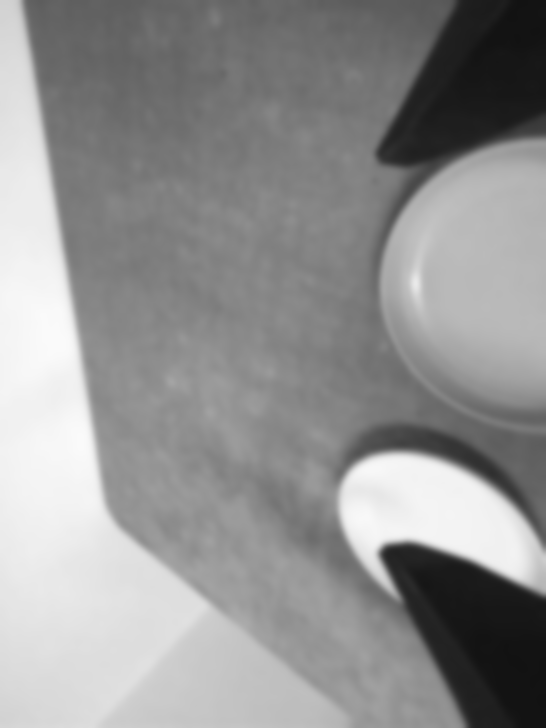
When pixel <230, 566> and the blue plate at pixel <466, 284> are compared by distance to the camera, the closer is the blue plate at pixel <466, 284>.
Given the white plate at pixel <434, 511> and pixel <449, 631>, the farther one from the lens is the white plate at pixel <434, 511>.
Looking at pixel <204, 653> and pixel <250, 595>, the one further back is pixel <204, 653>.
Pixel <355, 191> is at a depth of 41.4 cm.
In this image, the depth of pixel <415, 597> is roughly 10.1 cm.
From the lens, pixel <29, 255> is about 69.0 cm away.
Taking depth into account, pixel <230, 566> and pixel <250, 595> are 5.5 cm apart.
